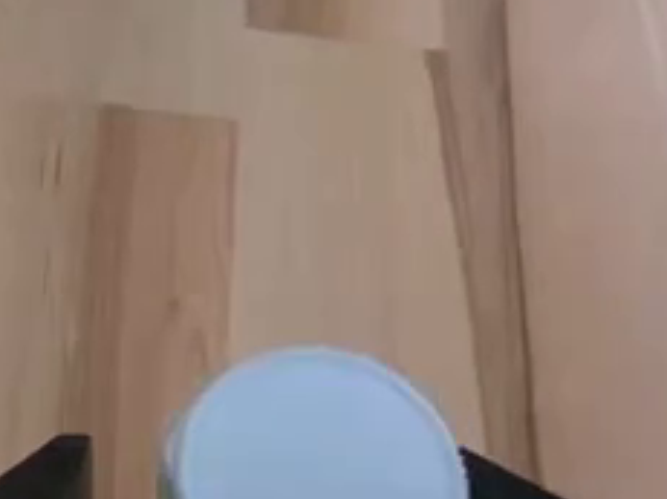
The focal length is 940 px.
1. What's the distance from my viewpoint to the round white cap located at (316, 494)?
81 millimetres
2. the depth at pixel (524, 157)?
205 millimetres
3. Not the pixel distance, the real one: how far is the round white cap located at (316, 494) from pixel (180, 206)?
105 millimetres
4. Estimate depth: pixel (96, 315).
158 millimetres
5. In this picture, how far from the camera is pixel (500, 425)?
162 millimetres
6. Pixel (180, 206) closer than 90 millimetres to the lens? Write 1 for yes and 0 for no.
0
